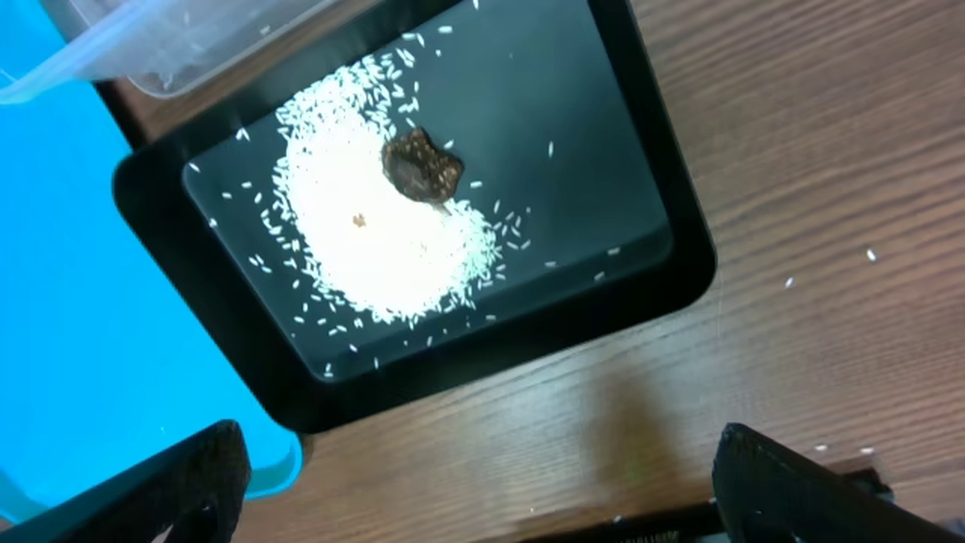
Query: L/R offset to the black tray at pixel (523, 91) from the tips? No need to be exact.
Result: Right 2 centimetres
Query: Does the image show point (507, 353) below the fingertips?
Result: No
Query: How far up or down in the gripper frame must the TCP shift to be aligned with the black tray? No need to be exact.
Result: Up 5 centimetres
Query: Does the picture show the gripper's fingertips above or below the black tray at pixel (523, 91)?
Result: Below
